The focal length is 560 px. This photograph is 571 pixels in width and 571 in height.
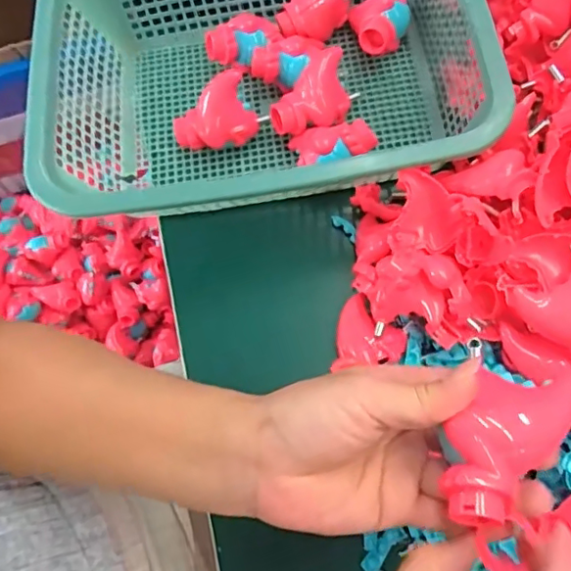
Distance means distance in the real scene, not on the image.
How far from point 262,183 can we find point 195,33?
0.821 feet

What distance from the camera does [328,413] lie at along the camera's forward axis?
0.246m

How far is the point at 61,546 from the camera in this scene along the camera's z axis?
365 millimetres

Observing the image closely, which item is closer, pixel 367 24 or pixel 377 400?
pixel 377 400

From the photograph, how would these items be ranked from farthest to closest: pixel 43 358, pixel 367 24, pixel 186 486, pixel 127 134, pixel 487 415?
pixel 127 134 → pixel 367 24 → pixel 43 358 → pixel 186 486 → pixel 487 415

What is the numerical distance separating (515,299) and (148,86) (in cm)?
39.0

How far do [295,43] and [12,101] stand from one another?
71.1 cm

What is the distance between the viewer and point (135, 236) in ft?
3.198

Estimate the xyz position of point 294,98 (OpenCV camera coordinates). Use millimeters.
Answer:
(8, -156, 455)

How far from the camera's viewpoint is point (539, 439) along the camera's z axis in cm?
23.4

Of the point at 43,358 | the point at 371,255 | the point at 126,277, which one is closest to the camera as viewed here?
the point at 43,358

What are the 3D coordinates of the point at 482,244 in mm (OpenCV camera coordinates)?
(139, -29, 379)

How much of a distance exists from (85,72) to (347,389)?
0.380 metres

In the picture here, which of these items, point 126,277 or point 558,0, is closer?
point 558,0

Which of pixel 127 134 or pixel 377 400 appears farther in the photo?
pixel 127 134

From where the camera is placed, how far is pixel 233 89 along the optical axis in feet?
1.477

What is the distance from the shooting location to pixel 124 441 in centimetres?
29.6

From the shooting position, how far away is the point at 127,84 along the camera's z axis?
0.527m

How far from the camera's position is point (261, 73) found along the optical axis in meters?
0.473

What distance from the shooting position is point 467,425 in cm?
23.9

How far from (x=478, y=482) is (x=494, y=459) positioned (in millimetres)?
11

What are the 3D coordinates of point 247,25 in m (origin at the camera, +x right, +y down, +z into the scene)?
(-0.033, -0.227, 0.476)

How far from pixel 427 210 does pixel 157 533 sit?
297mm
